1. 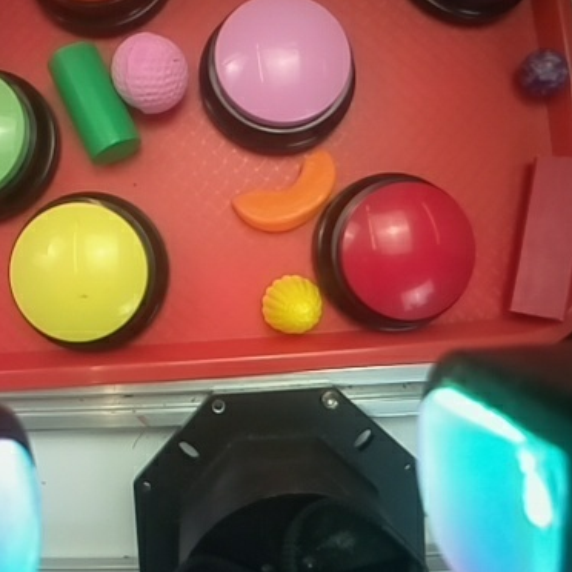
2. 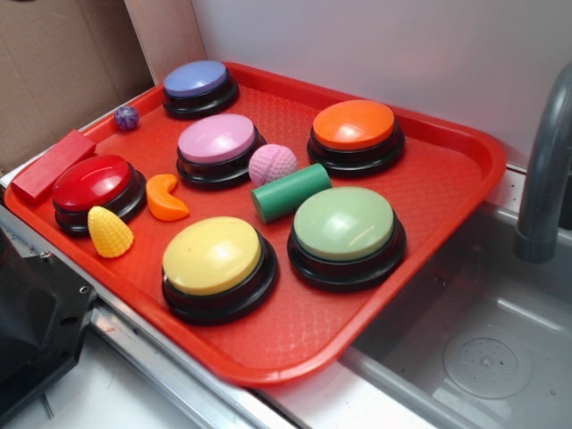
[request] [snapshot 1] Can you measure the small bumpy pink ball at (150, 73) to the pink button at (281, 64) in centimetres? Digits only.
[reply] 6.8
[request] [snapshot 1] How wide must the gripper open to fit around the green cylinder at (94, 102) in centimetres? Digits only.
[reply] 2.7
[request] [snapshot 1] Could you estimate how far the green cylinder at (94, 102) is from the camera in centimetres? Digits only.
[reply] 26.1
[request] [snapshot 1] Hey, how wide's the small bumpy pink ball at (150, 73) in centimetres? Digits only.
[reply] 4.0
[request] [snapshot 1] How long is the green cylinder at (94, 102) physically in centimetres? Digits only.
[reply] 6.5
